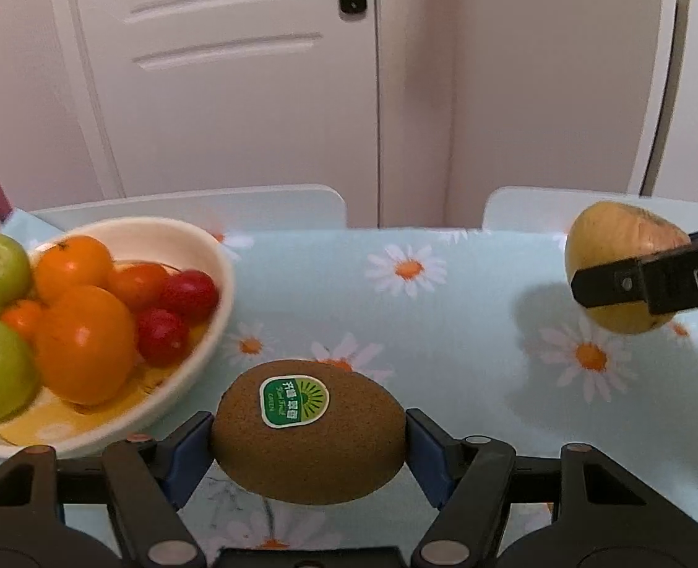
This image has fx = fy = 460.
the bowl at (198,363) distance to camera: 200 millimetres.
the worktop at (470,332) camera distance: 262 millimetres.
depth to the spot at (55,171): 992 millimetres.
